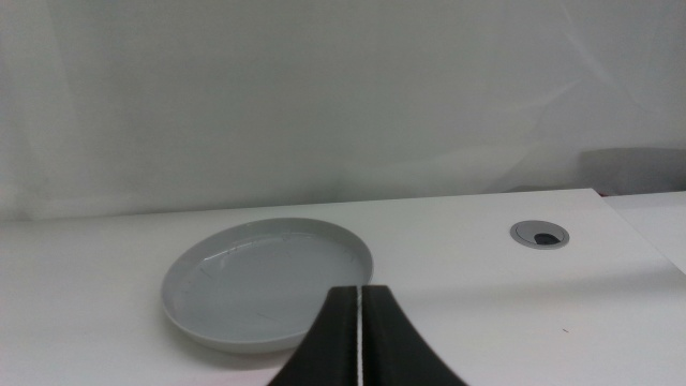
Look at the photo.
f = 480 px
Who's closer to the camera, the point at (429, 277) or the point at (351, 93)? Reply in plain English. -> Should be the point at (429, 277).
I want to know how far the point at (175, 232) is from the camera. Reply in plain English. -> The depth is 0.558 m.
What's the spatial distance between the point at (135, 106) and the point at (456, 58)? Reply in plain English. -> About 0.365 m.
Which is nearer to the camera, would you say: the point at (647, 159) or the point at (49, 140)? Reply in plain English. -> The point at (49, 140), it seems.
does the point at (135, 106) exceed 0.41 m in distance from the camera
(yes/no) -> Yes.
